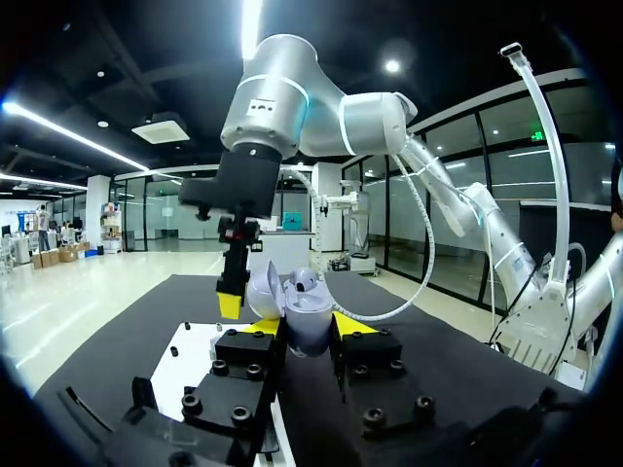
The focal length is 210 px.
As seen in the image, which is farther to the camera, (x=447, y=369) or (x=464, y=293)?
(x=464, y=293)

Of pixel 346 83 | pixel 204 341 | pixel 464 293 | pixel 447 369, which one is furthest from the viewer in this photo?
pixel 346 83

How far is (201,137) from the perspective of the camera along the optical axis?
10.976ft

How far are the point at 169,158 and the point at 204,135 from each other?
153.7cm

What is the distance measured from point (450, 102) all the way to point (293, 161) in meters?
3.716

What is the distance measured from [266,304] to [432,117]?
10.676ft

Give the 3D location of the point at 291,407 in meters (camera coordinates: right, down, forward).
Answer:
(-0.024, 0.178, 0.159)

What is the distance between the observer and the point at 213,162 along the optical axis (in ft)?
15.383

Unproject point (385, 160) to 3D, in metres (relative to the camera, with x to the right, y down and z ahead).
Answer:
(1.281, -1.374, 3.325)

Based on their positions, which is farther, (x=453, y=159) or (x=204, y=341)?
(x=453, y=159)

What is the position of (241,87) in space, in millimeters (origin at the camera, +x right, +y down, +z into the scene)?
(-86, -179, 186)

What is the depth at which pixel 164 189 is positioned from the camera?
4.433 meters

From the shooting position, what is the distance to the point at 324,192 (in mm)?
4570

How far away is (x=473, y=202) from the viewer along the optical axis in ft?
1.522

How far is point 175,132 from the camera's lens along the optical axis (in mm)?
2637

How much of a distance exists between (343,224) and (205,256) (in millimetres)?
3114

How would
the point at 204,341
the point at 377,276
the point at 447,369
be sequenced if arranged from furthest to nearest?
the point at 377,276 > the point at 204,341 > the point at 447,369

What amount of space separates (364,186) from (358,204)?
1609 millimetres

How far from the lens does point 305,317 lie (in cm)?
10.8

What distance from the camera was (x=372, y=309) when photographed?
1.368 feet

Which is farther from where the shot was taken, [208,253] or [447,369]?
[208,253]

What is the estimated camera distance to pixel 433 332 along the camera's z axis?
0.968 feet

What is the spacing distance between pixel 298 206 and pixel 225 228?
4.614 metres
